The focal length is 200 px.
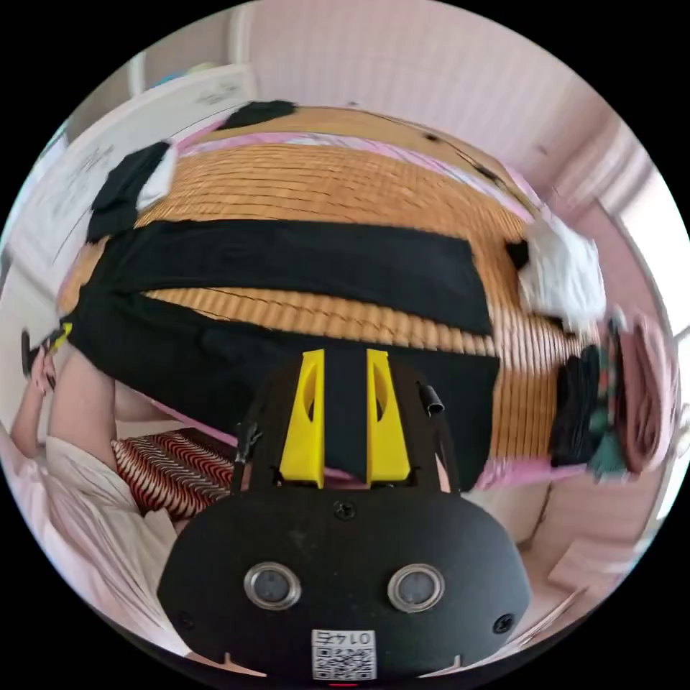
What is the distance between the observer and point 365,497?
47 millimetres

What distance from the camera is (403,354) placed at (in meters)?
0.246

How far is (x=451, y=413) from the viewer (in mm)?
221

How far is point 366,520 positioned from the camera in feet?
0.136

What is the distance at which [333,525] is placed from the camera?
0.040 m

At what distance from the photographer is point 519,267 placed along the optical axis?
31.3 cm

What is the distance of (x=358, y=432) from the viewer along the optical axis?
0.202 metres

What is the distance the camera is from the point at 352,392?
0.216 m

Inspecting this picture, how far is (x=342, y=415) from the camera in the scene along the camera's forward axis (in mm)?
208
